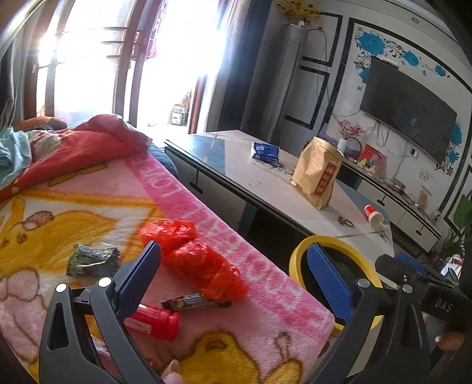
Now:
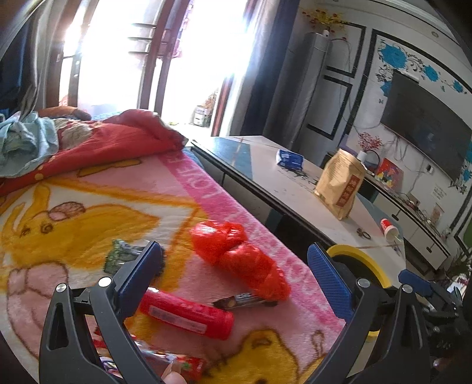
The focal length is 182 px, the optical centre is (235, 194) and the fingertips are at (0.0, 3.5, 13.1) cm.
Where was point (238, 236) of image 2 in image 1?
[185, 234]
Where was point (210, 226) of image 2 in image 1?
[160, 225]
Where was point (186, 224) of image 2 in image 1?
[142, 225]
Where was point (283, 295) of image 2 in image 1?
[236, 295]
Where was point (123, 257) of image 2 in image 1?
[81, 259]
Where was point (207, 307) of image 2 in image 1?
[151, 308]
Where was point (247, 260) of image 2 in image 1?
[192, 259]
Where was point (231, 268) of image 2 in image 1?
[177, 267]
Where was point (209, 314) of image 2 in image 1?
[152, 314]
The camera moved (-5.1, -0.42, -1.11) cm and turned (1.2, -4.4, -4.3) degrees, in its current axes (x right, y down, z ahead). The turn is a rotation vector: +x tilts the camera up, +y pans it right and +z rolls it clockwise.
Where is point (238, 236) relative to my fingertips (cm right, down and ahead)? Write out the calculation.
Match in image 1: (185, 234)
Lens distortion: small
With the camera's turn undone = (185, 234) rotated by (-1.2, 4.4, 4.3) degrees = (197, 234)
Disparity in x = 197 − 238 = -41 px
Pixels from centre = 197 − 235 = -38 px
Depth = (focal length × move right − pixels from centre × move ahead) / disparity = (182 × (-5.1) − (-38) × (-1.11)) / (-41) = (-928.2 − 42.18) / (-41) = -970.38 / (-41) = 23.7 cm
Right of the camera = (x − centre x) × depth / focal length = (238 − 235) × 23.7 / 182 = 0.4 cm
Down from the camera = (y − centre y) × depth / focal length = (236 − 194) × 23.7 / 182 = 5.5 cm
From the fingertips = (right, down, depth) − fingertips = (0.4, 5.5, 23.7) − (0.0, 3.5, 13.1) = (0.4, 2.0, 10.6) cm
Between the fingers? no
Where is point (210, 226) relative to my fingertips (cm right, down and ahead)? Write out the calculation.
Match in image 1: (160, 225)
Lens distortion: too large to triangulate
Estimated depth ≈ 23.6 cm
Right of the camera ≈ -3.2 cm
Down from the camera ≈ 4.3 cm
From the fingertips = (right, down, depth) − fingertips = (-3.2, 4.3, 23.6) − (0.0, 3.5, 13.1) = (-3.2, 0.8, 10.5) cm
Between the fingers? no
